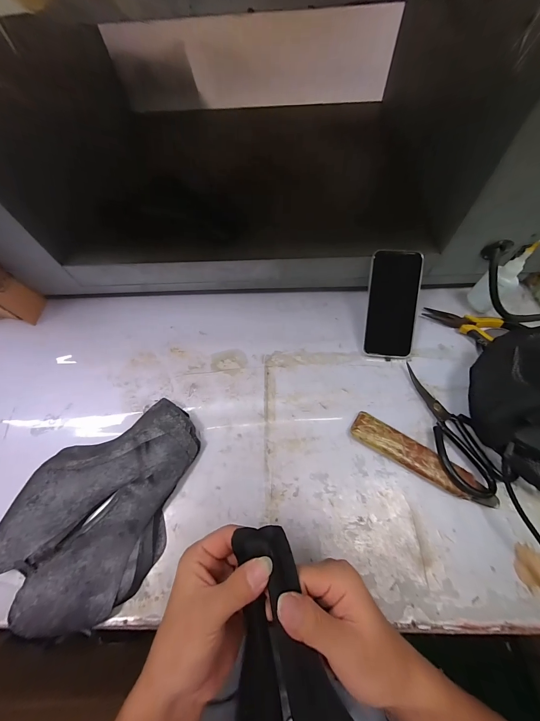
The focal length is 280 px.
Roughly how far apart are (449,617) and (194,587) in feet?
0.924

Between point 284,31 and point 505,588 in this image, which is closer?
point 505,588

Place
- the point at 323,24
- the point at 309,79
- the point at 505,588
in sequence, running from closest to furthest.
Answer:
1. the point at 505,588
2. the point at 323,24
3. the point at 309,79

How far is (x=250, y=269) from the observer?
1.487 feet

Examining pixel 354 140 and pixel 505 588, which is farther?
pixel 354 140

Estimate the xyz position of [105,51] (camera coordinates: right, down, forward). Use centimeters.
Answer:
(-34.2, -64.5, 56.8)

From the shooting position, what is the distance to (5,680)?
79.2 cm

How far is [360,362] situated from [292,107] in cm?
69.7

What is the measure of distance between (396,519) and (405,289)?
12.62 inches

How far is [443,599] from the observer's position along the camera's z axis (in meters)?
0.318

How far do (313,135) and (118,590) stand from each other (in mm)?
990

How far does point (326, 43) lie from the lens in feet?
1.951

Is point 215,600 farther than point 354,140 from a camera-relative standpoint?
No

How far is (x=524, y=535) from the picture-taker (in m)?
0.337

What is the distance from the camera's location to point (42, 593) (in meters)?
0.332

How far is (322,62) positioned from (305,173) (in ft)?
0.982

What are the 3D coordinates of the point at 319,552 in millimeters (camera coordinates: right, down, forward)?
(60, 231, 345)

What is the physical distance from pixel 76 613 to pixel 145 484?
0.144 m

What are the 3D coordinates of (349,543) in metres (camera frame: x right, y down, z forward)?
(0.097, 0.221, 0.346)

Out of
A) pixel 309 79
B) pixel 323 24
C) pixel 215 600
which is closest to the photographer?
pixel 215 600

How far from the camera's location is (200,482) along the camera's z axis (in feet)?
1.270

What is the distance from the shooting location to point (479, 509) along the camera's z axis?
35.1cm

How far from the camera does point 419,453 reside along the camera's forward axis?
37.1 cm
